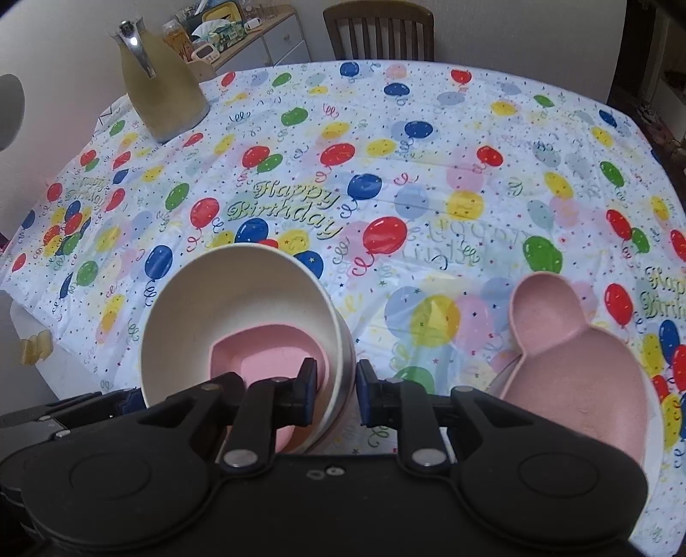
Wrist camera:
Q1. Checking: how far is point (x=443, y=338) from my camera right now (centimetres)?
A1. 26.1

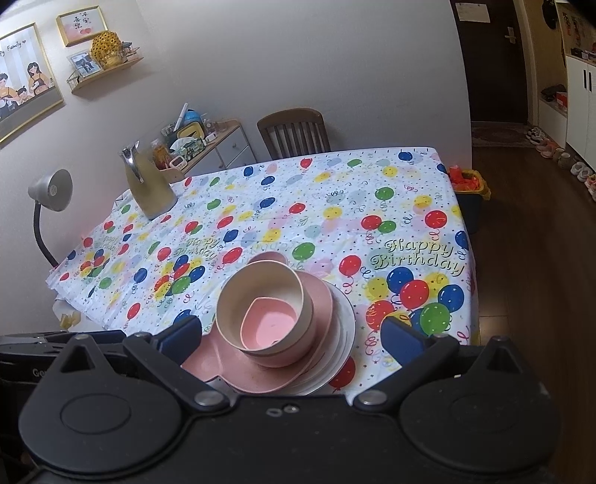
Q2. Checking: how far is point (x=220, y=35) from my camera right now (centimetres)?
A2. 113.4

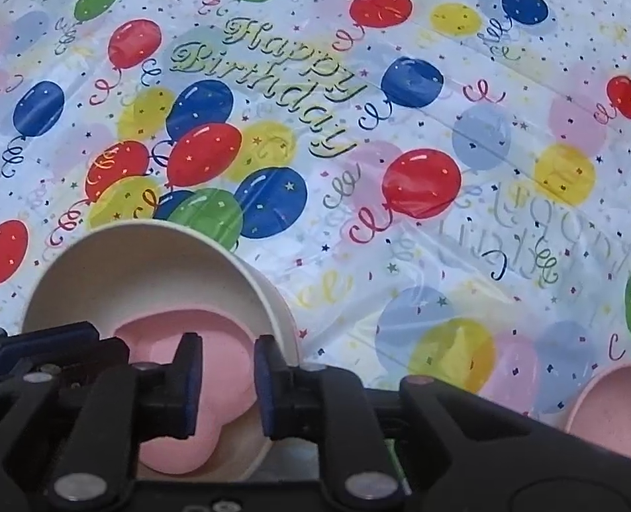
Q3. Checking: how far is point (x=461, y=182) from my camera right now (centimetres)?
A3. 28.6

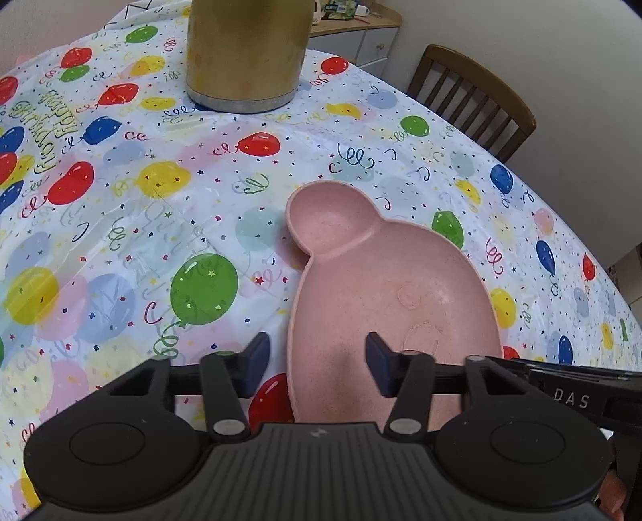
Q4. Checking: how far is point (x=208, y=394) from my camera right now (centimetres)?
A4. 7.2

